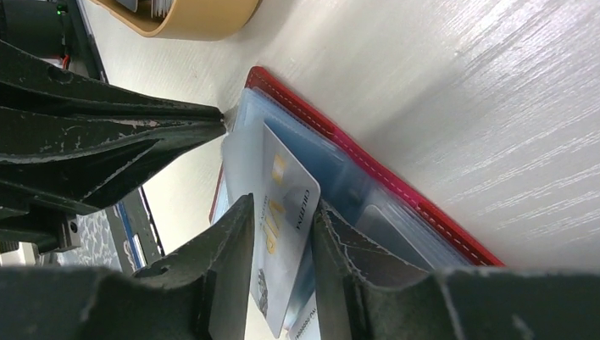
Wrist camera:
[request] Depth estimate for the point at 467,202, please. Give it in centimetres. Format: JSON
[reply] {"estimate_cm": 11.1}
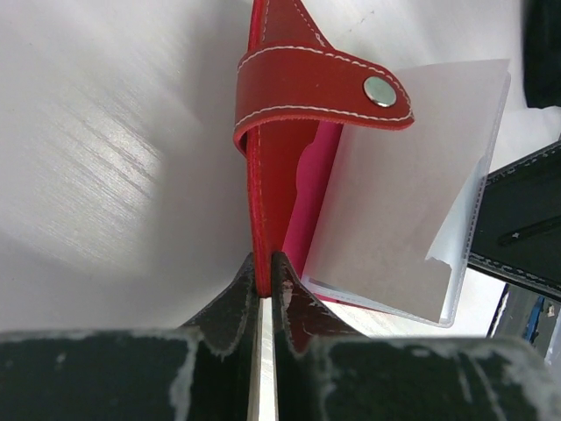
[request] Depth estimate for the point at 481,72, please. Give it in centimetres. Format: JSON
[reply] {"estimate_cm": 13.8}
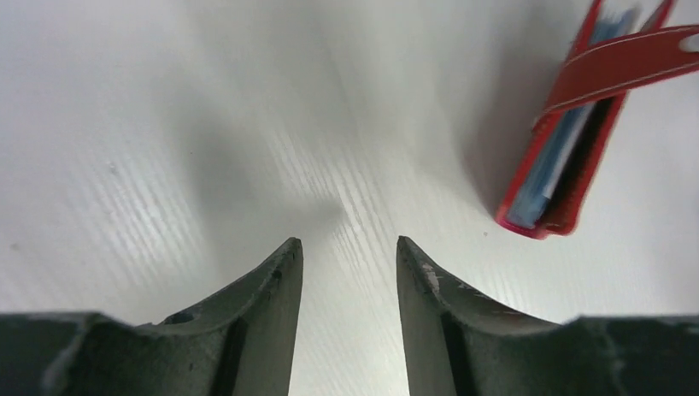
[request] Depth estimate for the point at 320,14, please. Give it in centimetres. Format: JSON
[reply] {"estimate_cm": 15.8}
